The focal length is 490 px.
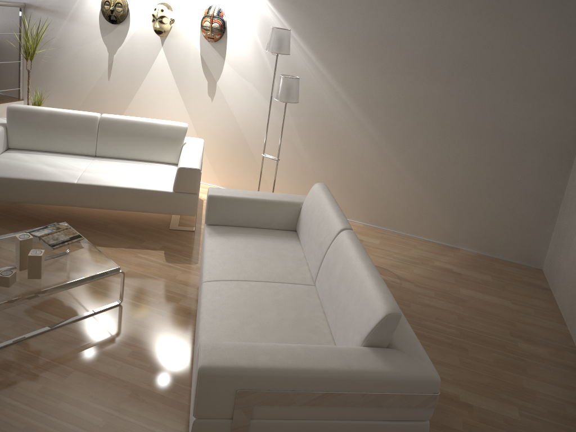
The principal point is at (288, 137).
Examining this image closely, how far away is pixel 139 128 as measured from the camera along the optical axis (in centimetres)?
419

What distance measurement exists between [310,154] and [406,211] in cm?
102

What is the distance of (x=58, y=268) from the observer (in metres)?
2.71

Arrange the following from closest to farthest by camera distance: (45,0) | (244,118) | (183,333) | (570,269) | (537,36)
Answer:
1. (183,333)
2. (570,269)
3. (537,36)
4. (244,118)
5. (45,0)

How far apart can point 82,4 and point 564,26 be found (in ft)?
14.6

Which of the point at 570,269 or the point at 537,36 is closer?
the point at 570,269

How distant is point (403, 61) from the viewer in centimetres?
422

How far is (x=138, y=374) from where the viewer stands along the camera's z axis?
238 cm

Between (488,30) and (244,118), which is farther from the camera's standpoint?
(244,118)

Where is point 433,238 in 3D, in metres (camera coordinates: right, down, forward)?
(1.31, 0.91, 4.43)

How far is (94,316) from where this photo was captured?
9.03 feet

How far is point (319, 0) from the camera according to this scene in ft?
14.2

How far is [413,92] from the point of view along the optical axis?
425cm

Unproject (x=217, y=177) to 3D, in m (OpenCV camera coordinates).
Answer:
(-0.71, 0.41, 4.96)

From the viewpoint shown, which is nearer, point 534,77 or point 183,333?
point 183,333

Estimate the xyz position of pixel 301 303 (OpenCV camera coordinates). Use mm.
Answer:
(66, 829, 2455)

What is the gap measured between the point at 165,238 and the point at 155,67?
1.93 metres

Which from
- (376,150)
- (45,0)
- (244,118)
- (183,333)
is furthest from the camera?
(45,0)

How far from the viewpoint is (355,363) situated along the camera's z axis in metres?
1.81

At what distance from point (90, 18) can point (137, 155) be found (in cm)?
178

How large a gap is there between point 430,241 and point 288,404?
299 cm

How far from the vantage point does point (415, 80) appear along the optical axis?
422cm

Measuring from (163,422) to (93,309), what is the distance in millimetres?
920
